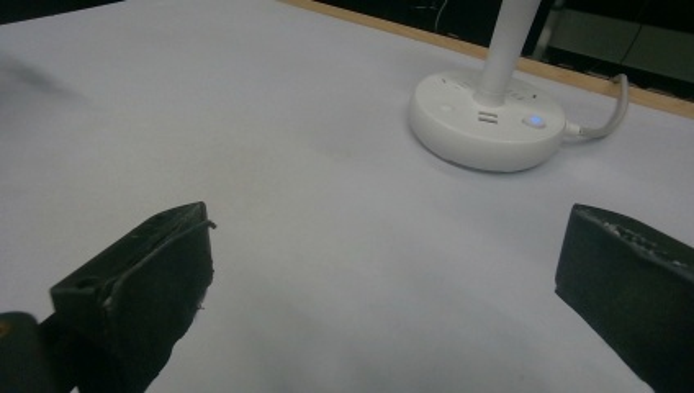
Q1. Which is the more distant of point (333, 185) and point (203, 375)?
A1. point (333, 185)

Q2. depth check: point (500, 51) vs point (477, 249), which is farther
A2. point (500, 51)

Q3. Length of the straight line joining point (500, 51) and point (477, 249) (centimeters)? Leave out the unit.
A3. 14.1

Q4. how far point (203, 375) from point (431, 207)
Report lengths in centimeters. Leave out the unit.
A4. 15.7

